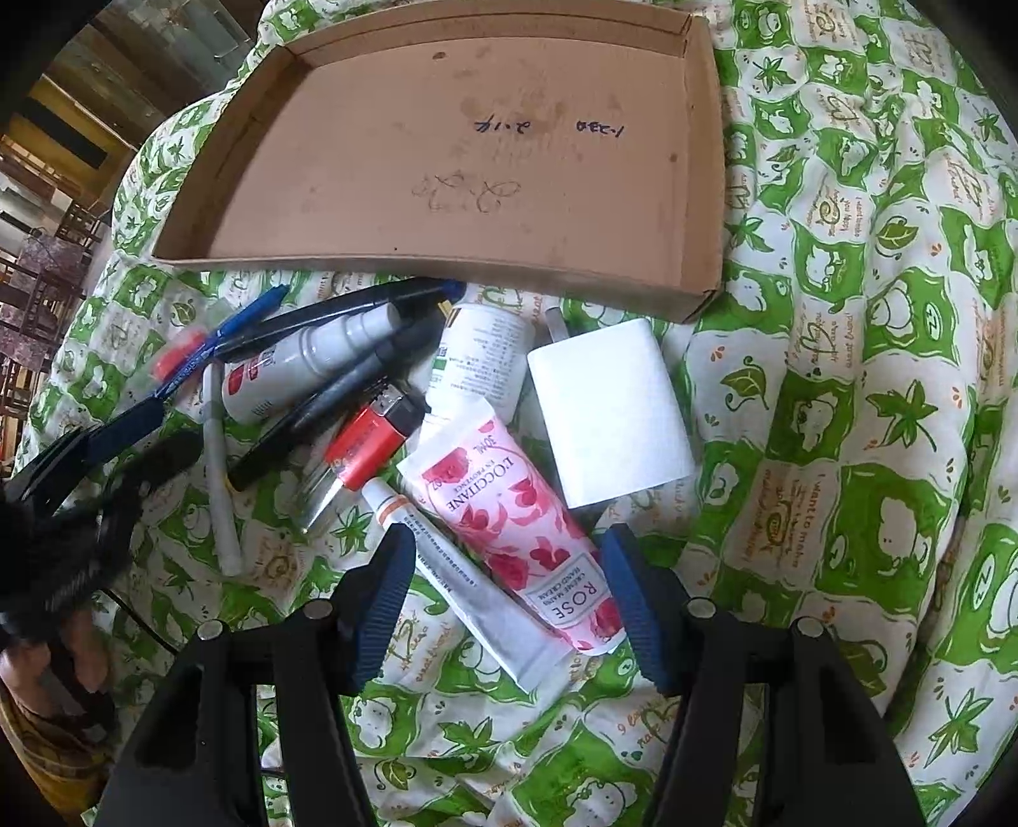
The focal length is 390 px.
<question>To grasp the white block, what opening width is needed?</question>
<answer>The real-world width of the white block is close to 44mm.</answer>
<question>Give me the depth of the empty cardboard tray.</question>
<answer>The depth at the empty cardboard tray is 136mm.</answer>
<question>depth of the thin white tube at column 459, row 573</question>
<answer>From where the picture was taken, the thin white tube at column 459, row 573 is about 137mm away.</answer>
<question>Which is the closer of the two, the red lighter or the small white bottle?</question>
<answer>The red lighter and the small white bottle differ in depth, and the closer of them is the small white bottle.</answer>
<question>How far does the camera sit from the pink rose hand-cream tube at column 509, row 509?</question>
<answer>The pink rose hand-cream tube at column 509, row 509 sits 125mm from the camera.</answer>
